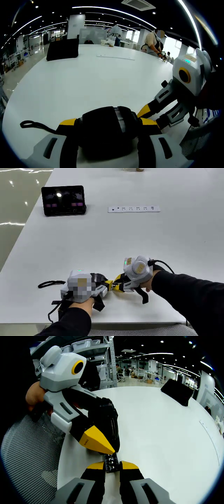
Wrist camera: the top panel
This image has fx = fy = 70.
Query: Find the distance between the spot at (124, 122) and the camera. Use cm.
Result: Somewhere near 6.7 cm.
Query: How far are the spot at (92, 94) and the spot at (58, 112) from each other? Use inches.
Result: Estimated: 4.1 in.
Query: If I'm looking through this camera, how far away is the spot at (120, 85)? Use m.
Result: That's 0.257 m.
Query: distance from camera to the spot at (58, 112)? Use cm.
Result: 13.2 cm.
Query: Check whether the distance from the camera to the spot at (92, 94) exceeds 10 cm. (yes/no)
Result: yes
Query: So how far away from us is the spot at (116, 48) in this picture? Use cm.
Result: It's about 81.8 cm away.
